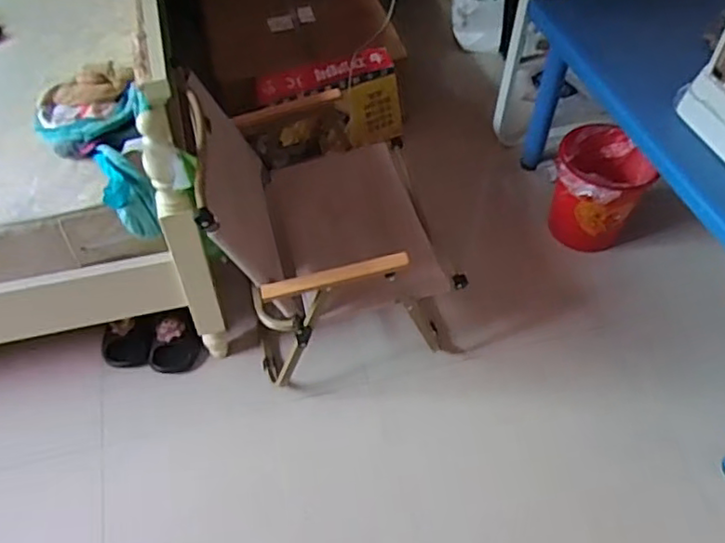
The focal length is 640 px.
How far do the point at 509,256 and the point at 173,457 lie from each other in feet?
3.494

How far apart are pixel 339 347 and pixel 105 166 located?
664mm

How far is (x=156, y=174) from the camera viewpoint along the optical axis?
3.307 ft

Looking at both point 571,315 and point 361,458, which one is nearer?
point 361,458

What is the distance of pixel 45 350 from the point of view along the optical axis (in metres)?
1.478

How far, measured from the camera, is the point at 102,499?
1.295 m

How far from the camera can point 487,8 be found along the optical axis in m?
2.126

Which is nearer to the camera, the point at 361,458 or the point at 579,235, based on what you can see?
the point at 361,458

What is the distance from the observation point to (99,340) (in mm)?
1515

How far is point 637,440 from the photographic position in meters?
1.434

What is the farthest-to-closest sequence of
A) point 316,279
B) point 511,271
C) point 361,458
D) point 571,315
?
point 511,271 → point 571,315 → point 361,458 → point 316,279

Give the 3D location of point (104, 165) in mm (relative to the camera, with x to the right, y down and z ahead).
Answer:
(-455, -187, 1120)

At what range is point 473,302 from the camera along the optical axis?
177.1 cm

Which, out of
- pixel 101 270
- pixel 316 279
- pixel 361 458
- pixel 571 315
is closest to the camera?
pixel 316 279

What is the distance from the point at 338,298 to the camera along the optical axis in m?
1.201

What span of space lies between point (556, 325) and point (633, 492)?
0.402 metres

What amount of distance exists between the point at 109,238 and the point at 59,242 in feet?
0.270

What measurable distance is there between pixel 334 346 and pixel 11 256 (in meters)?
0.701

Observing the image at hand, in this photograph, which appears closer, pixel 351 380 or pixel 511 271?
pixel 351 380

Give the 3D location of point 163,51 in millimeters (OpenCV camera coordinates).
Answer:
(-368, -407, 1168)

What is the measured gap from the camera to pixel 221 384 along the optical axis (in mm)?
1505

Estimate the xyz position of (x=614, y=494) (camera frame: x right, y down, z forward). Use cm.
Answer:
(54.3, 48.0, 137.9)

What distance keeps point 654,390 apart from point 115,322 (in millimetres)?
1236
